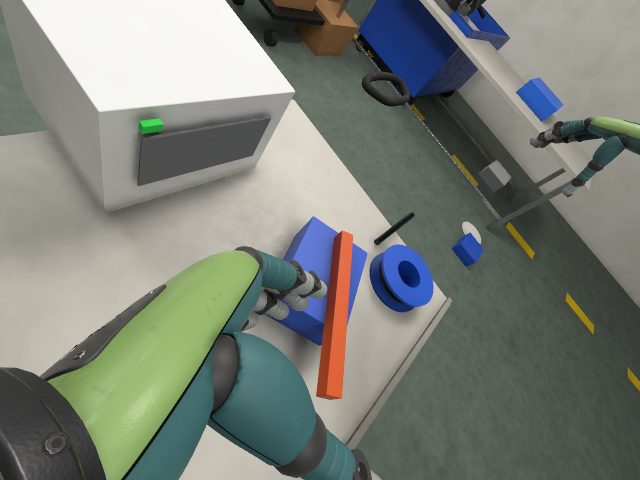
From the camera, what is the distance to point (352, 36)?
3.147m

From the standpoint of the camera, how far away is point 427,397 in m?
1.804

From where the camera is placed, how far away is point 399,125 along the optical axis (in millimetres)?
3257

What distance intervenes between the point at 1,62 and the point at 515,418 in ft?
11.811

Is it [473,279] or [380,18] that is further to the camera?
[380,18]

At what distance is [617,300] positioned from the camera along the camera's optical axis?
13.546ft

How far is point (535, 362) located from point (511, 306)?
1.547 ft

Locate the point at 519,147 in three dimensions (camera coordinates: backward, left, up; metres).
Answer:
(-4.599, -3.016, 1.398)

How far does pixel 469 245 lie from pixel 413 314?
2081 mm

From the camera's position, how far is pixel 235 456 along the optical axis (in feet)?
1.635

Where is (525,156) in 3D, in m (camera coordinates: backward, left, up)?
(-4.595, -3.104, 1.261)

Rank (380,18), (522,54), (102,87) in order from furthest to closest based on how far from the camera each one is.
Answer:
1. (522,54)
2. (380,18)
3. (102,87)

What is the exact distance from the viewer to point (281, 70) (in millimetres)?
2613

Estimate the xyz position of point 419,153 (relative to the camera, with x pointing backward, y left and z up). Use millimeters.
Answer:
(-3192, -1044, 908)

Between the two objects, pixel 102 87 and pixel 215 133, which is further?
pixel 215 133

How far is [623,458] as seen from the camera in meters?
2.517

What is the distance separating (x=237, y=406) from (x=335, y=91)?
3.185m

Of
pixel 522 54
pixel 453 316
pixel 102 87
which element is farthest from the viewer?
pixel 522 54

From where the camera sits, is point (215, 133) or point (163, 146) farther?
point (215, 133)

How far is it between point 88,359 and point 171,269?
560 millimetres

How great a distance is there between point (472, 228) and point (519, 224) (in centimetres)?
110.3

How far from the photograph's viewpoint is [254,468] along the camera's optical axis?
19.83 inches

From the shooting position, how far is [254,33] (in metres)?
2.666
